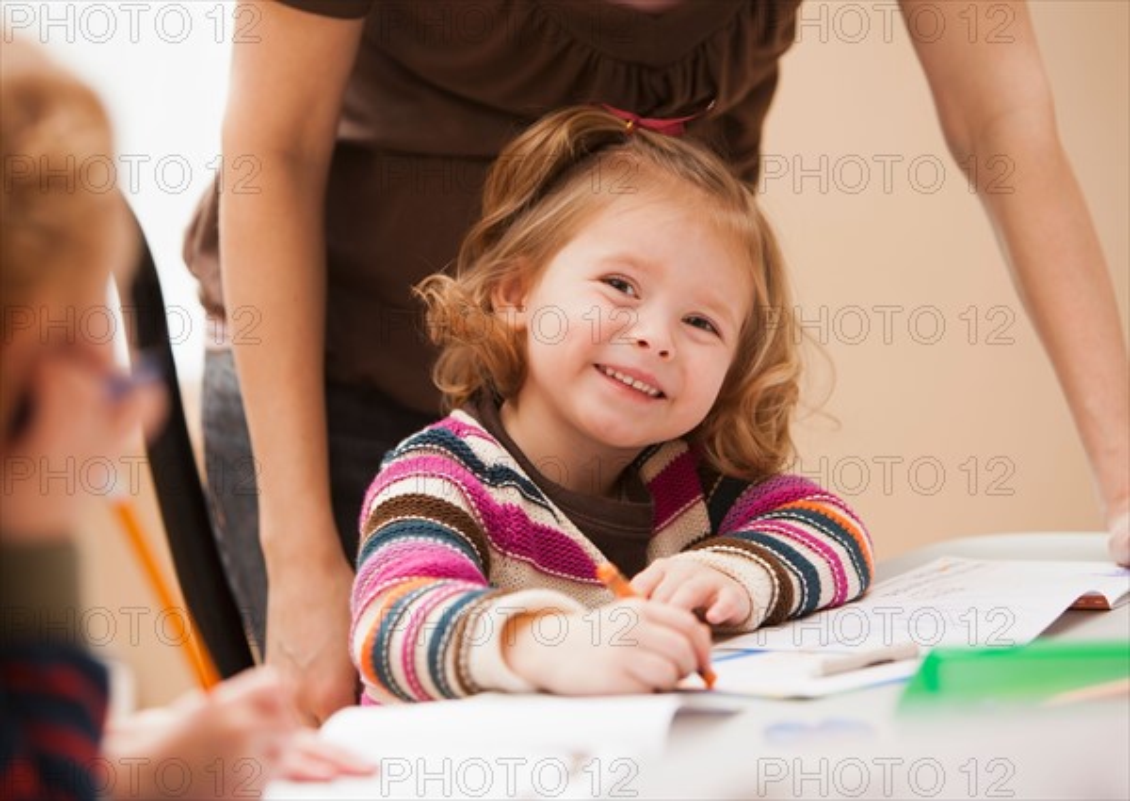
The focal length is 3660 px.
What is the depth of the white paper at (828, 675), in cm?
188.3
